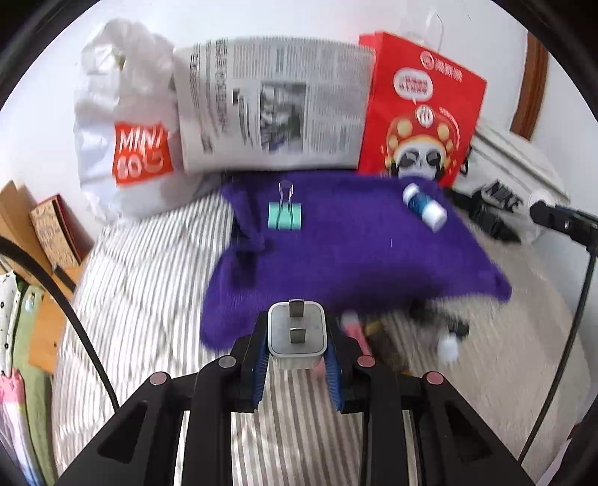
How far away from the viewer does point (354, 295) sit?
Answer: 192 mm
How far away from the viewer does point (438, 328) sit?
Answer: 204 mm
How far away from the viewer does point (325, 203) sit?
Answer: 323 mm
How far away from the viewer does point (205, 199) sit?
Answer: 332 mm
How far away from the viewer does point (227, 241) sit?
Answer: 276 mm
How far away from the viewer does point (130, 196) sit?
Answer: 244 mm
